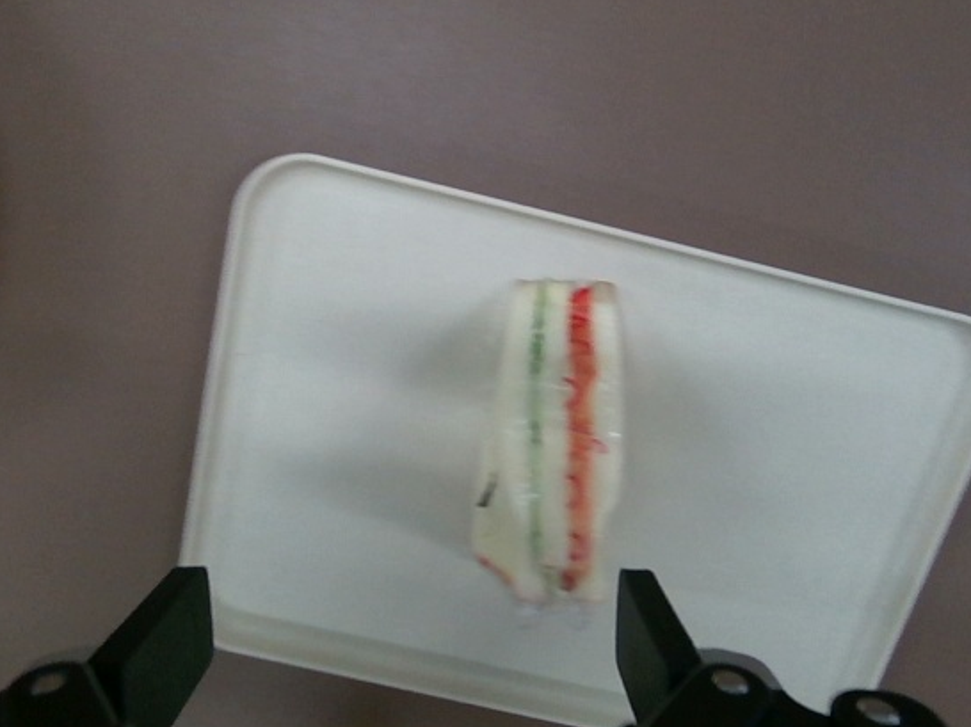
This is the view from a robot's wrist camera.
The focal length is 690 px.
> alignment move for the sandwich? (Unit: centimeters) Roughly is fine.
Right 4cm, up 1cm.
> In a straight line, how far is the tray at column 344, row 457 from the fingertips? (Unit: centimeters) Roughly is fine.
Approximately 20cm.
> The sandwich — how far ahead of the fingertips along the approach axis? (Unit: centimeters) Roughly is fine.
Approximately 9cm.
